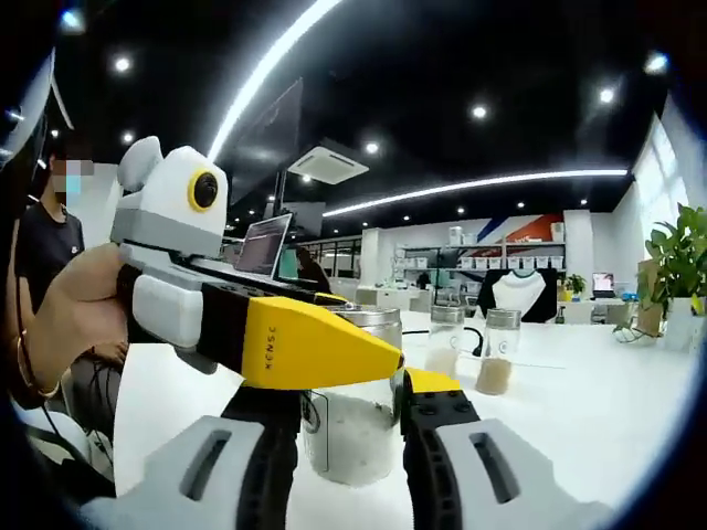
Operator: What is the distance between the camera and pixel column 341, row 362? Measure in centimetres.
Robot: 6.5 centimetres.
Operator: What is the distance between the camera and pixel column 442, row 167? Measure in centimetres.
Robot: 346.2 centimetres.
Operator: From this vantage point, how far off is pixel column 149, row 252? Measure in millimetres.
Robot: 82 millimetres.
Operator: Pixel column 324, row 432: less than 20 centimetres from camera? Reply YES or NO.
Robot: YES.
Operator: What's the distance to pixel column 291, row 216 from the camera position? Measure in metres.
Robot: 0.766 metres.
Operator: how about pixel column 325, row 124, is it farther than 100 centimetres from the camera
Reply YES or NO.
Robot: YES.
